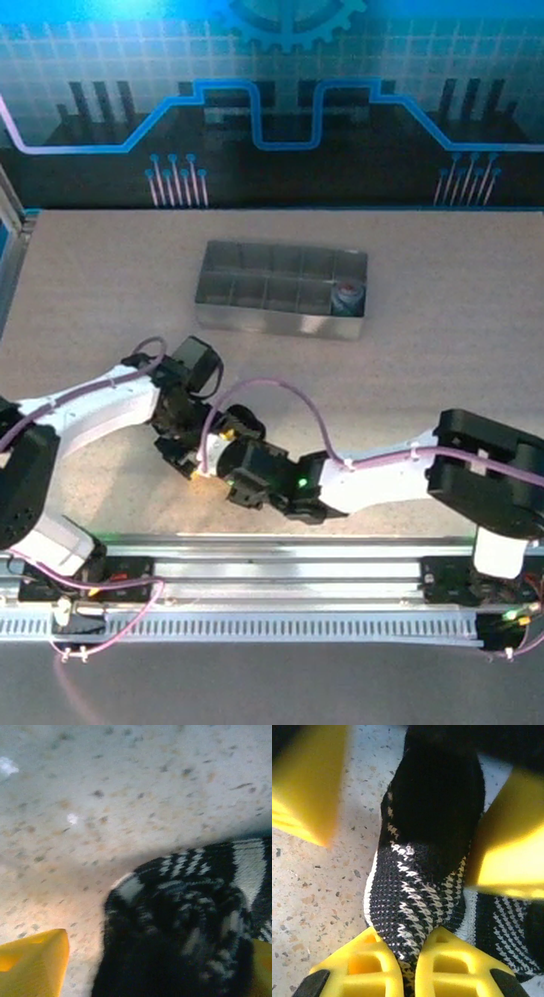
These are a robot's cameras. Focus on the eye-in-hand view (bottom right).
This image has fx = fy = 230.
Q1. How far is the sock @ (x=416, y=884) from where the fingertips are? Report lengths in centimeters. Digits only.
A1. 2.9

